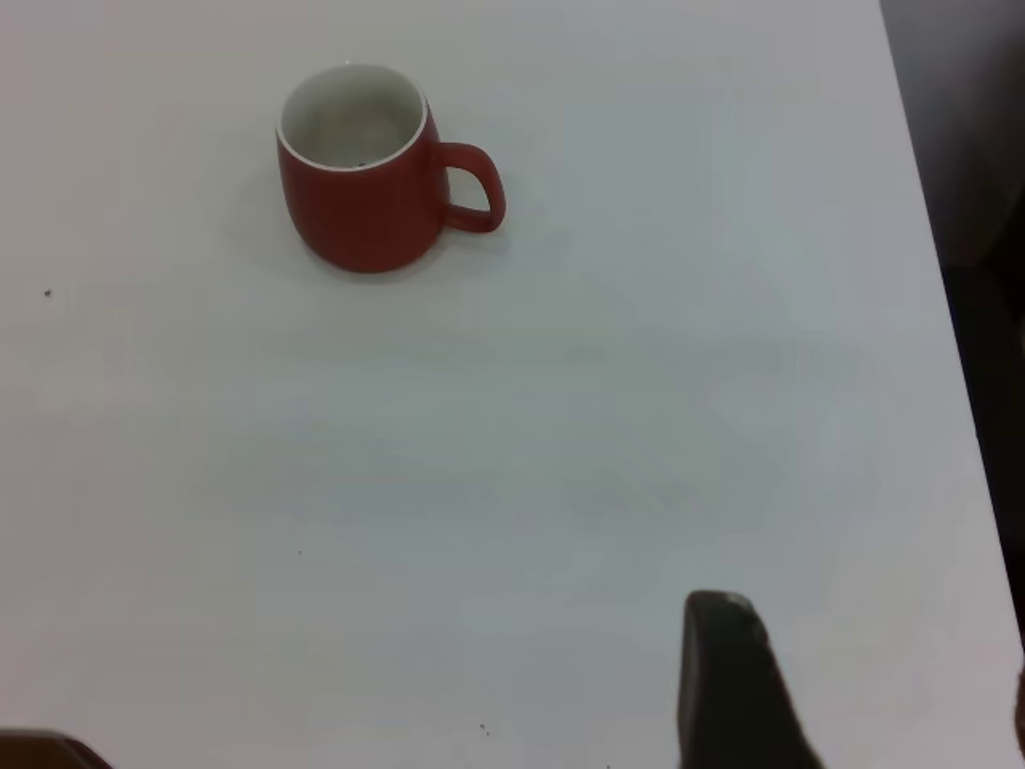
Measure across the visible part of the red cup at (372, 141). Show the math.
True span ≈ 11.3 cm
Opposite edges: (342, 65), (419, 257)
Span in the image = sqrt((419 - 342)^2 + (257 - 65)^2) = 207 px
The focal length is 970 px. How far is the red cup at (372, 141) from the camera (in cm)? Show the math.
Distance = focal length * true span / span in the image = 970 * 11.3 / 207 = 53.0 cm
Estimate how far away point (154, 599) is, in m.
0.478
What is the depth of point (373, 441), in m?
0.521
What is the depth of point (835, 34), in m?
0.674
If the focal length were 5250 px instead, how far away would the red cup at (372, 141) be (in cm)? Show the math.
Distance = focal length * true span / span in the image = 5250 * 11.3 / 207 = 286.6 cm
